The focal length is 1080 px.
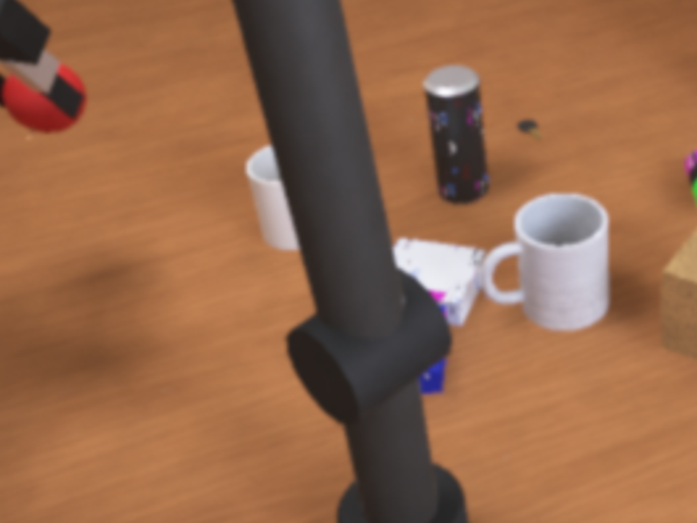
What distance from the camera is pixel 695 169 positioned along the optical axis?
101.1 centimetres

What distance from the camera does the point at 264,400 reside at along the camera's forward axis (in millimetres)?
901

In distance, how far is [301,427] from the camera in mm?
871

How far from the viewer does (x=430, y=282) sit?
0.942 meters

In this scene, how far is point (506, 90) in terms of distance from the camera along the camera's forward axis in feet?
4.069

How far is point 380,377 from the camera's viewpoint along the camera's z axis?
62.5 cm
